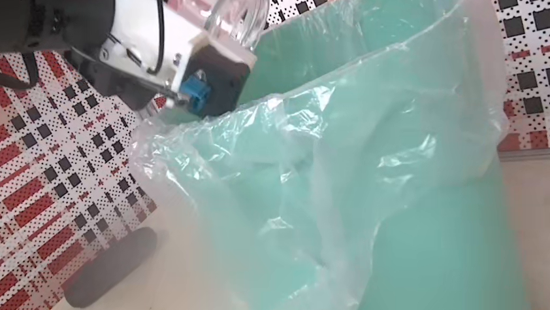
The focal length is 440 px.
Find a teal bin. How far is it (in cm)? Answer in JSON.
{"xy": [339, 184], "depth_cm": 22.1}
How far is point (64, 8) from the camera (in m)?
0.235
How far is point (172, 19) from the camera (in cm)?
24.4
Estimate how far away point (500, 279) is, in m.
0.259
